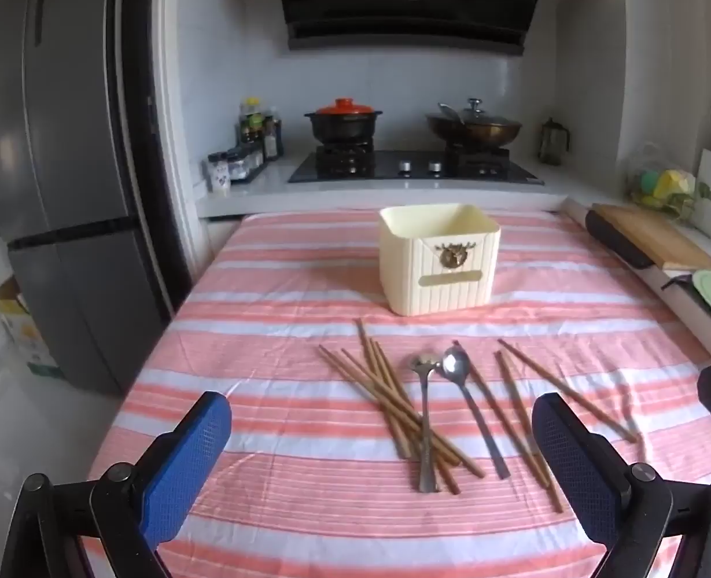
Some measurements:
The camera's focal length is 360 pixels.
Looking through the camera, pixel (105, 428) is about 1.139 metres away.
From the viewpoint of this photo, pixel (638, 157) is 0.791 metres away.
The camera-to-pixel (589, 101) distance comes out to 0.931 metres.
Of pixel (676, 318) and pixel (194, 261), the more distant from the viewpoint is pixel (194, 261).
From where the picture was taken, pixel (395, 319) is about 0.509 metres away.
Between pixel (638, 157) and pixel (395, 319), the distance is 0.972 metres.
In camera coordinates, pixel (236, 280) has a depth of 0.623 metres.
